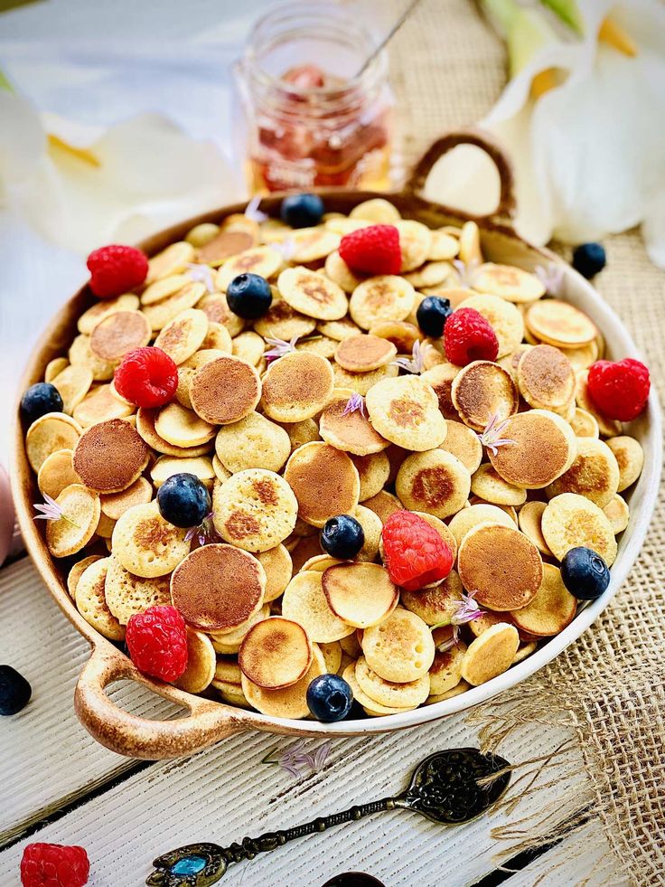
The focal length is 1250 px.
How far from the camera would you say the mini pancake seen at (218, 587) is?
=> Approximately 0.407 m
Depth of the surface at (336, 377) from the viewer?
=> Approximately 0.442 m
Depth reading at the bowl handle seen at (145, 729)?
=> Approximately 0.374 m
Estimate the camera's range to the red raspberry seen at (414, 552).
=> Approximately 0.398 m
How far away does the blue blueberry seen at (585, 573) sit from the point where this was shot?
=> Approximately 0.408 m
Depth estimate for the surface at (50, 629), please.
=> Approximately 0.465 m
Using depth, how far is the bowl handle seen at (145, 729) from the blue blueberry seen at (585, 573)?
=> Approximately 0.149 m
I'd like the distance from the camera to the surface at (439, 250).
=> Approximately 0.484 m
